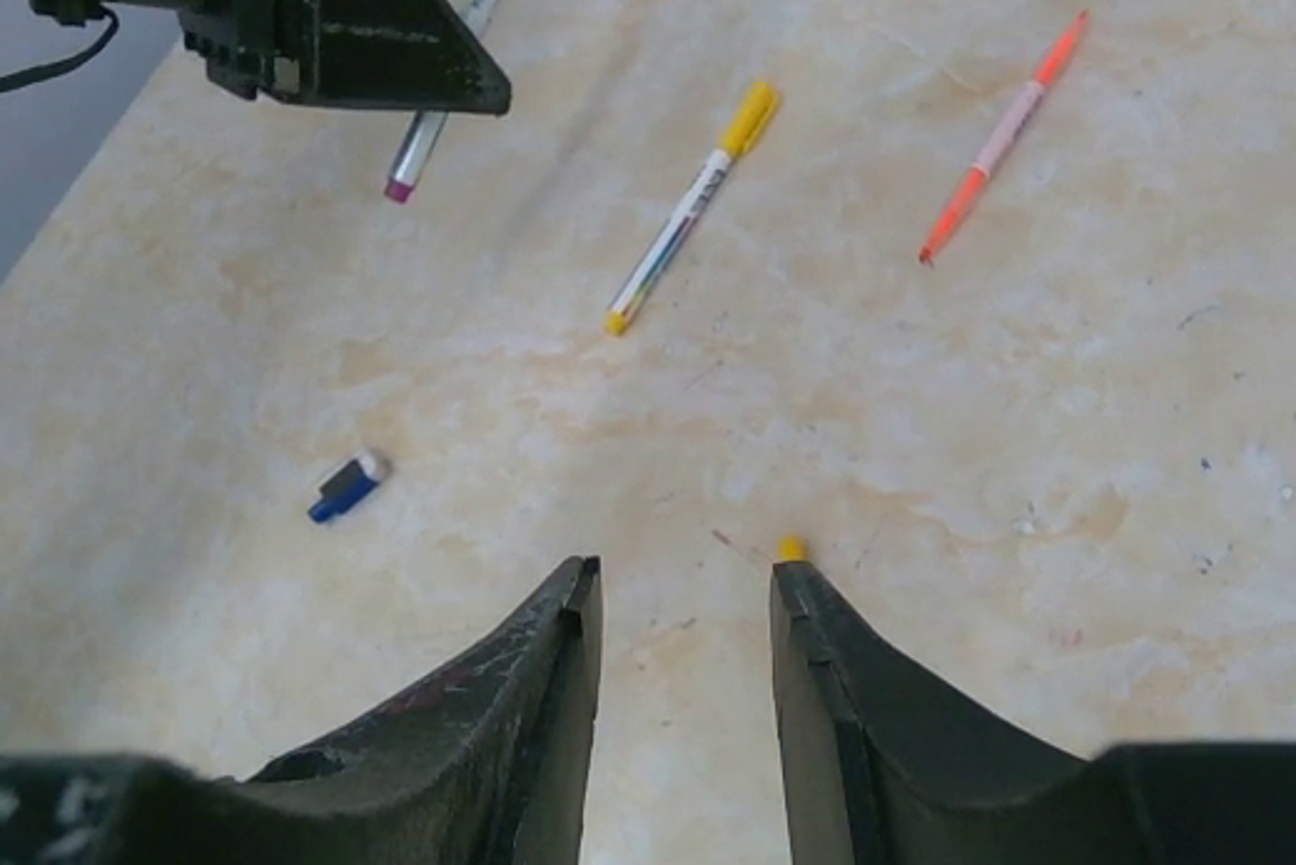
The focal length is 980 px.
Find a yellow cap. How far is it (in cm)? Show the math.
Location: (758, 103)
Edge pixels: (730, 155), (769, 85)
Size in pixels = sqrt((769 - 730)**2 + (155 - 85)**2) = 80 px
Actual size ~ 3.9 cm
Depth = focal length * actual size / size in pixels = 980 * 3.9 / 80 = 47.8 cm
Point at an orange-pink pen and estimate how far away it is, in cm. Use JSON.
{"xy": [1057, 53], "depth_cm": 41.5}
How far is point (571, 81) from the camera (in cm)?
51.9
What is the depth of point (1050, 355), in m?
0.365
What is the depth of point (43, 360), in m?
0.578
